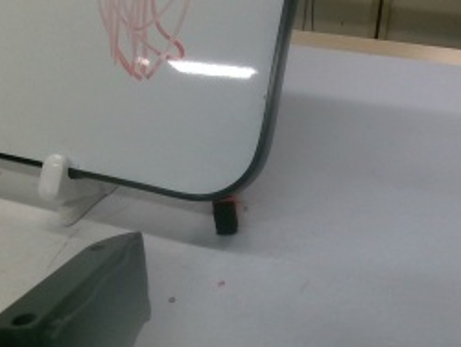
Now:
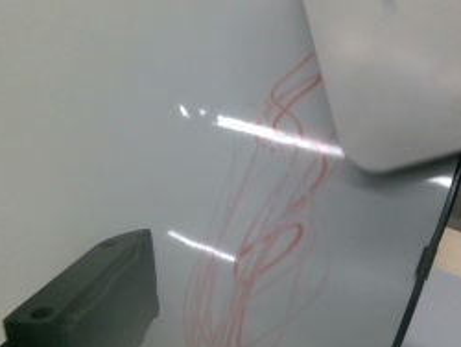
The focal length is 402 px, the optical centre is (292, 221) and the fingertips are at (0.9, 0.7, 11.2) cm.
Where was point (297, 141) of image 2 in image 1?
out of view
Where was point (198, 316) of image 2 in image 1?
[112, 1]
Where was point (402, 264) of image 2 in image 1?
out of view
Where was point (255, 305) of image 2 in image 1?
out of view
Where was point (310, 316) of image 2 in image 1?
out of view
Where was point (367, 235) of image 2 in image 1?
out of view
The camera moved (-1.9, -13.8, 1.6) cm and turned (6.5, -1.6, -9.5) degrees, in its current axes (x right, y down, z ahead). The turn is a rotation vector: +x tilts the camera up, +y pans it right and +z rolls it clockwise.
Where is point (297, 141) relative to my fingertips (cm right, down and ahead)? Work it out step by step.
In image 1: out of view, so can't triangulate
Estimated depth ≈ 18.0 cm
Right of the camera = (x − centre x) × depth ÷ focal length = (297 − 292) × 18.0 ÷ 402 = 0.2 cm
Down from the camera = (y − centre y) × depth ÷ focal length = (141 − 221) × 18.0 ÷ 402 = -3.6 cm
From the fingertips = (right, down, depth) − fingertips = (0.2, -3.6, 18.0) − (0.9, 0.7, 11.2) = (-0.7, -4.3, 6.8) cm
Between the fingers? no
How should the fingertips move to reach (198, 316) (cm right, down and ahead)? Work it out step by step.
In image 1: (112, 1)
Lens distortion: small
Corrected for the turn = (112, 1) rotated by (-6.5, 1.6, 9.5) degrees = (167, 35)
Disparity in y = 35 − 316 = -281 px
Pixels from centre = 35 − 221 = -186 px
Depth = (focal length × move down − pixels from centre × move ahead) ÷ disparity = (402 × (-13.8) − (-186) × 1.6) ÷ (-281) = (-5547.6 − (-297.6)) ÷ (-281) = -5250 ÷ (-281) = 18.7 cm
Right of the camera = (x − centre x) × depth ÷ focal length = (198 − 292) × 18.7 ÷ 402 = -4.4 cm
Down from the camera = (y − centre y) × depth ÷ focal length = (316 − 221) × 18.7 ÷ 402 = 4.4 cm
From the fingertips = (right, down, depth) − fingertips = (-4.4, 4.4, 18.7) − (0.9, 0.7, 11.2) = (-5.3, 3.7, 7.5) cm
Between the fingers? no
